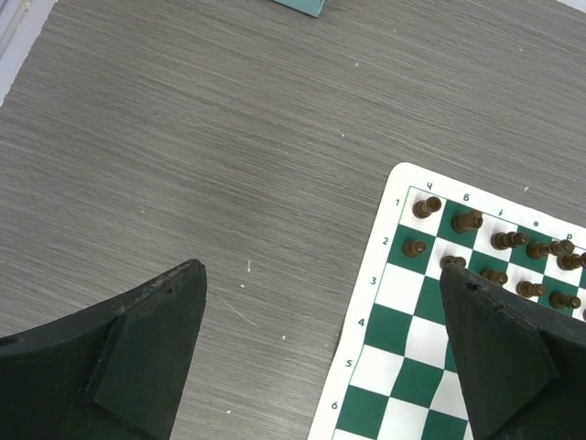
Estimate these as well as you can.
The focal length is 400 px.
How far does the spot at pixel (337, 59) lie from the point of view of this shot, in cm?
37.2 centimetres

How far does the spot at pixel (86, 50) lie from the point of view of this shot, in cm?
36.4 centimetres

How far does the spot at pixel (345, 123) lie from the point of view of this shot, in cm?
36.3 centimetres

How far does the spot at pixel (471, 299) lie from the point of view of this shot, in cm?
11.0 centimetres

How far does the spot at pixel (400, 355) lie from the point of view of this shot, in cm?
33.4 centimetres

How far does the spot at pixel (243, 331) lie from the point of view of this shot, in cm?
33.4 centimetres

